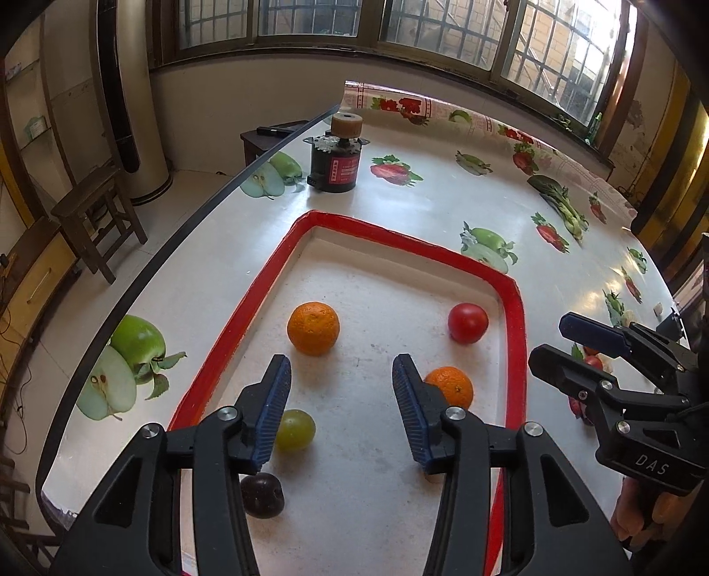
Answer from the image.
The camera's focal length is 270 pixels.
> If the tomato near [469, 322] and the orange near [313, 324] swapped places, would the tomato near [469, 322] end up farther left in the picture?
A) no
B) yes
B
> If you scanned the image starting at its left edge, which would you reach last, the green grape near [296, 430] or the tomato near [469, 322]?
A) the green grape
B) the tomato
B
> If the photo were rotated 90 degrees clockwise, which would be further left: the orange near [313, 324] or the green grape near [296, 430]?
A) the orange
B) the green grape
B
